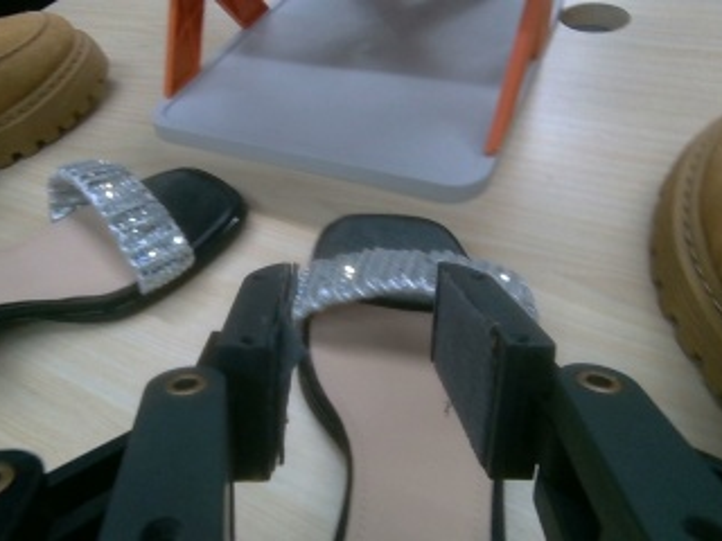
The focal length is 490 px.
Measured from the camera, the point at (x=183, y=253) is 24.1cm away.
Between the point at (x=391, y=210) and the point at (x=680, y=506), the one that comes first in depth is the point at (x=680, y=506).
The point at (x=125, y=113) appears at a camera distance of 36.9cm.
Taking depth into account, the point at (x=680, y=506) and the point at (x=468, y=111) are 27.9cm apart.
Of the point at (x=538, y=228) and the point at (x=348, y=402), the one in front from the camera's view is the point at (x=348, y=402).
The camera is separated from the point at (x=468, y=111) by 30.1cm.
As the crow flies, the point at (x=183, y=253) to the point at (x=125, y=113) is 19.6cm.
